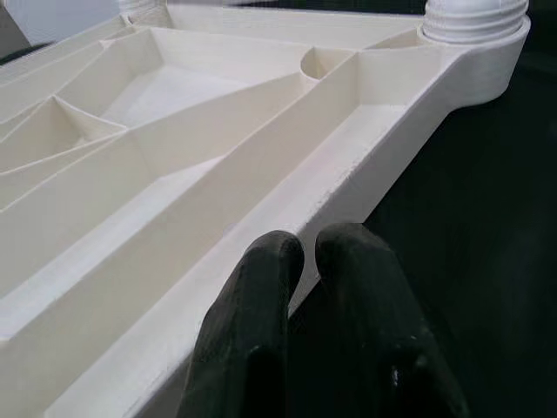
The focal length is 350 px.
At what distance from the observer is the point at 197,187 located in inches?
5.17

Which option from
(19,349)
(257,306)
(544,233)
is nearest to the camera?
(257,306)

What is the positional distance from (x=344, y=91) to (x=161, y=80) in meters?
0.171

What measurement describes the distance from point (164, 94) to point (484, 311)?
0.253 metres

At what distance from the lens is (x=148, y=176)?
18.9 cm

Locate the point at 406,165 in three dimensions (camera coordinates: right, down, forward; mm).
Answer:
(61, -19, 168)

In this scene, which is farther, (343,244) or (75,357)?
(75,357)

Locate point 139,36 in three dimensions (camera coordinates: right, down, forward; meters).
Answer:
(-0.114, -0.138, 0.286)

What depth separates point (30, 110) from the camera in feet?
0.740

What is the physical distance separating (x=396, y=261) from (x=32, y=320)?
10.4 cm

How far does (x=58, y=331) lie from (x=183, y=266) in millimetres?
45

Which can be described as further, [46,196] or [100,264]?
[46,196]

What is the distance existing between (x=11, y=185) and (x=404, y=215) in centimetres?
18.5

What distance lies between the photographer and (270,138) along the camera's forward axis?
157 millimetres

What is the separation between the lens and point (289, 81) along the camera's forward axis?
19.4cm

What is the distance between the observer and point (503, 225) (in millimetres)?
143

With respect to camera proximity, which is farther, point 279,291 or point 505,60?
point 505,60

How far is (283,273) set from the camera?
7.1 centimetres

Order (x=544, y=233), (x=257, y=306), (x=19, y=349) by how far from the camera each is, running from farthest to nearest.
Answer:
(x=544, y=233)
(x=19, y=349)
(x=257, y=306)

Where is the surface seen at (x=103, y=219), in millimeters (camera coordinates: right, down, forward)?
(-89, 8, 177)

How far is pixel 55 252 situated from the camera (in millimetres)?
163

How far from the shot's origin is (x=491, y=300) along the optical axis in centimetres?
12.4

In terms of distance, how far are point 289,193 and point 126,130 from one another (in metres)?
0.085
